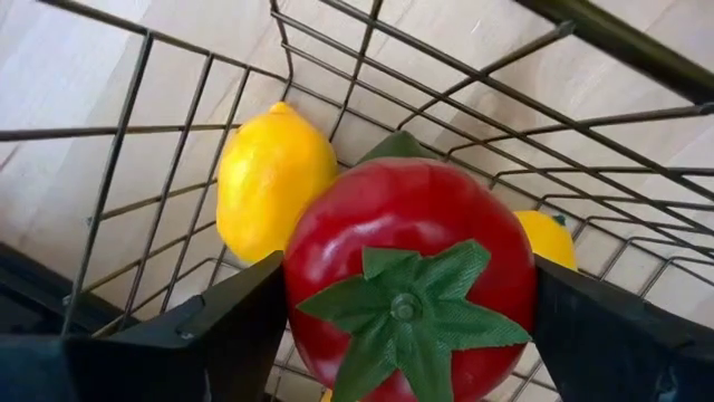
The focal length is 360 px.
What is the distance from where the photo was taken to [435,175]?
86 mm

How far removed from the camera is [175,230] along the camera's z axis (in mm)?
196

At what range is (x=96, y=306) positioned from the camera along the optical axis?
20.4 cm

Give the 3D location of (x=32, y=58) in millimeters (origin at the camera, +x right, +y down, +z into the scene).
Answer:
(-153, -68, 167)

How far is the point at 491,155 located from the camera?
18.4cm

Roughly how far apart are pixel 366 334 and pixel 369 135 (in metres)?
0.120

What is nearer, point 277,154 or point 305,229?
point 305,229

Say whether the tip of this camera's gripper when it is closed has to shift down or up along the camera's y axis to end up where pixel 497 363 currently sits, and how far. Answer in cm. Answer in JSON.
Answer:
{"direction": "down", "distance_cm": 1.8}

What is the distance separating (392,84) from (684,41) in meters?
0.138

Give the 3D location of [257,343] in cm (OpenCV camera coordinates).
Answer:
(-2.5, 3.4, 8.7)

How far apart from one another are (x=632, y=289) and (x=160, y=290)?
27.0 centimetres

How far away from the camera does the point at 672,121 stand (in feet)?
0.589

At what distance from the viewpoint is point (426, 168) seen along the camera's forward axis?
0.088m

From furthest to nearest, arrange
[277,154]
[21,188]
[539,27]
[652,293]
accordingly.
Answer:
[652,293] → [21,188] → [539,27] → [277,154]

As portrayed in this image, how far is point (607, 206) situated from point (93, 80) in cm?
25.7

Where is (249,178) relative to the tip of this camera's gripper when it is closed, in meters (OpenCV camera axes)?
(-0.051, -0.029, 0.024)

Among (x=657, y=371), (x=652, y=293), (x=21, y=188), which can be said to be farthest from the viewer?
(x=652, y=293)

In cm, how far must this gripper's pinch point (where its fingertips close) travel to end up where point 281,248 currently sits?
5.1

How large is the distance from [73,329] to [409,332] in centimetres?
20.9

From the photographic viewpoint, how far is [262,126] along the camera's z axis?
138 mm

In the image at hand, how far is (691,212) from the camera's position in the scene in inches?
7.67

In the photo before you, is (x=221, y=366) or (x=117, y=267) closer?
(x=221, y=366)

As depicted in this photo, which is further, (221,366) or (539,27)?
(539,27)

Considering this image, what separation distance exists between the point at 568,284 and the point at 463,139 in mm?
115

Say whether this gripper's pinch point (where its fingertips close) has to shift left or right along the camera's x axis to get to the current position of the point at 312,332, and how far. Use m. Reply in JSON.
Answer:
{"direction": "left", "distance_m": 0.021}

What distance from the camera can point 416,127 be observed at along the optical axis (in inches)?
7.07

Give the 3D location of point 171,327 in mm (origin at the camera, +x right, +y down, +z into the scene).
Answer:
(-33, 21, 62)
